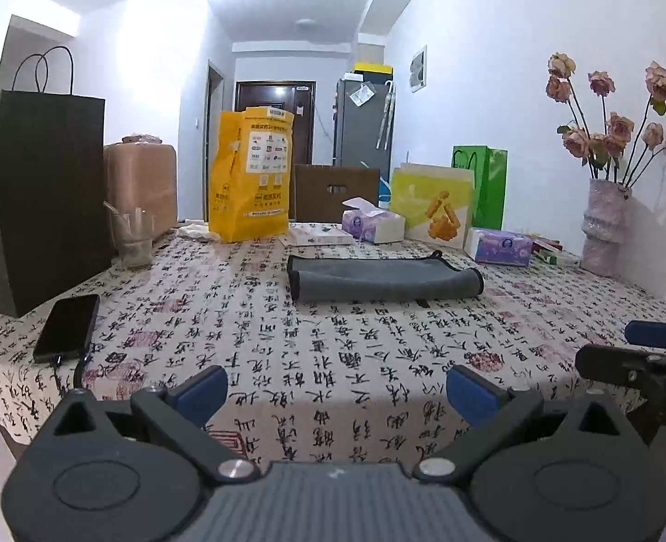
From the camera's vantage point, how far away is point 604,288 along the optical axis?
1.941ft

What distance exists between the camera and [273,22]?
3419mm

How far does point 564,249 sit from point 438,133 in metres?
1.417

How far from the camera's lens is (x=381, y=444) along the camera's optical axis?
0.935ft

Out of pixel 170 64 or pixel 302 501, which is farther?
pixel 170 64

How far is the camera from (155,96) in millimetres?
2508

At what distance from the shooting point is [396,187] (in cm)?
87.6

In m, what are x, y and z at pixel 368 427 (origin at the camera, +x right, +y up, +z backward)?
(0.031, -0.136, -0.278)

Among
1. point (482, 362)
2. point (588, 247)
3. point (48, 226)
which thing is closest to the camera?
point (482, 362)

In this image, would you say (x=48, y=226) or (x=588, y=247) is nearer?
(x=48, y=226)

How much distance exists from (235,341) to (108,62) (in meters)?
3.497

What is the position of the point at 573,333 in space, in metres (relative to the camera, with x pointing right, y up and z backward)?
(0.341, -0.086, -0.396)

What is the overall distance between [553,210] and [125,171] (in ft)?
4.213

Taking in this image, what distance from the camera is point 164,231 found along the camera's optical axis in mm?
795

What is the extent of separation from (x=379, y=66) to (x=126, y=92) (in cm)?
256.3

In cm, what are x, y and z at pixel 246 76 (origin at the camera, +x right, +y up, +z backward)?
(-129.3, 292.7, -446.8)

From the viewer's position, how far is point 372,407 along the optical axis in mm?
276

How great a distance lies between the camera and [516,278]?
24.44 inches

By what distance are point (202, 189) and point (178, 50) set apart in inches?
63.98

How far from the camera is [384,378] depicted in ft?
1.013

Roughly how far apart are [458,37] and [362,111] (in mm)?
1670

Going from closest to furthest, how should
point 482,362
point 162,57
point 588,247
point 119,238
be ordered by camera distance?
point 482,362
point 119,238
point 588,247
point 162,57

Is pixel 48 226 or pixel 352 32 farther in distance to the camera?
pixel 352 32
